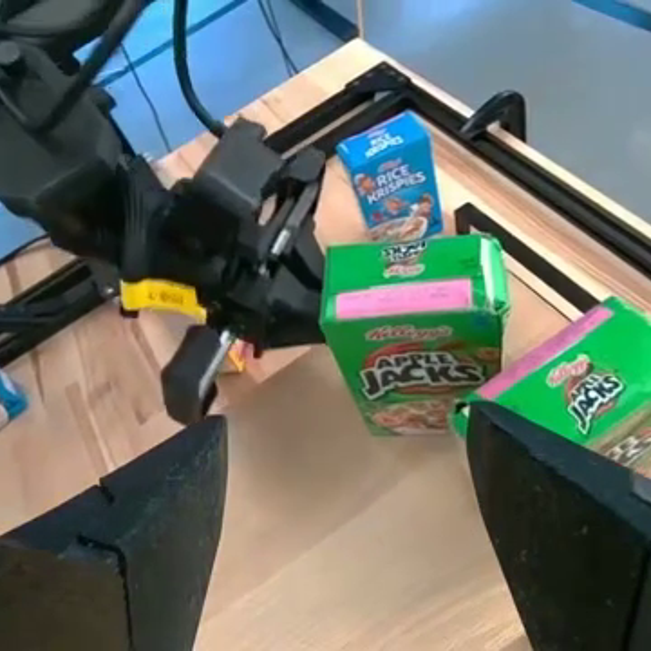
Q1. does moving the green cereal box at (413, 295) to the blue box at (384, 154) mean bringing it closer to the camera or farther from the camera?
A1. farther

Q2. what side of the green cereal box at (413, 295) is the gripper on, horizontally speaking, in this image?
A2. left

Q3. Which way, up or down in the image, would the green cereal box at (413, 295) have to slide to end up at the blue box at (384, 154)?
A3. up

